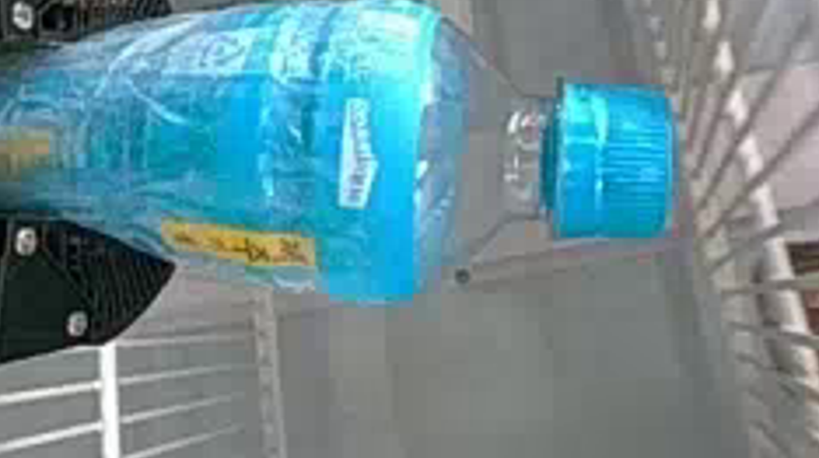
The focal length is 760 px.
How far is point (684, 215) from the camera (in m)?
0.454
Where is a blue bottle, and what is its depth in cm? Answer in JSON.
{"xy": [299, 145], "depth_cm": 13.0}
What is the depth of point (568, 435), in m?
0.458
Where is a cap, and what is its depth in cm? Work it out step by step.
Location: (607, 145)
Endpoints: (609, 85), (609, 235)
Apparent size = 235 - 85 = 150 px
Physical size ~ 2.9 cm
Depth = focal length * physical size / apparent size = 760 * 2.9 / 150 = 14.7 cm
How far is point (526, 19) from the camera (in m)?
0.523
